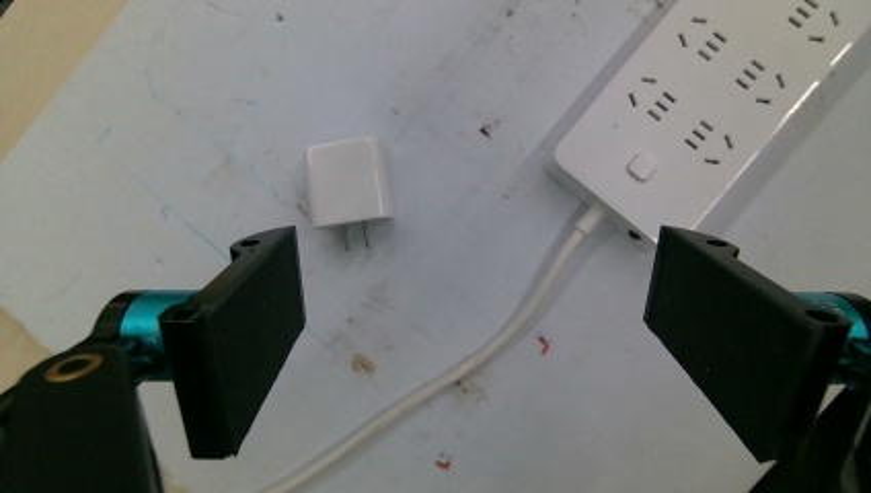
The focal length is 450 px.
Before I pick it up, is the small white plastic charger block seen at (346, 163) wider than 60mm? no
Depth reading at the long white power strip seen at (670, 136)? It's about 241mm away.
